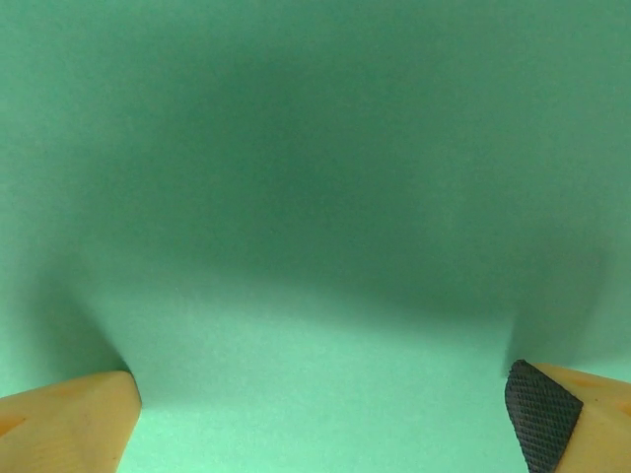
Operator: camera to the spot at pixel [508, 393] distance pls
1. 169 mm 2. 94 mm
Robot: 2.
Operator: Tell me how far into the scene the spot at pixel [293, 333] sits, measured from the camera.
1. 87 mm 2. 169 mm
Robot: 1.
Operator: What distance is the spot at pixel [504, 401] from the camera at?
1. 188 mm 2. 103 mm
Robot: 2.
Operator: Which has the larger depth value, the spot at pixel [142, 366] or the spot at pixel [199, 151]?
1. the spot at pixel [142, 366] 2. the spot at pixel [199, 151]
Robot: 1.
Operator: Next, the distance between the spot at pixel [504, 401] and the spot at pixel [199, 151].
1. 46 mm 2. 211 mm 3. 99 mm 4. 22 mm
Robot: 3.
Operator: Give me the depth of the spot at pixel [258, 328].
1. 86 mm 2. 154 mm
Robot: 1.
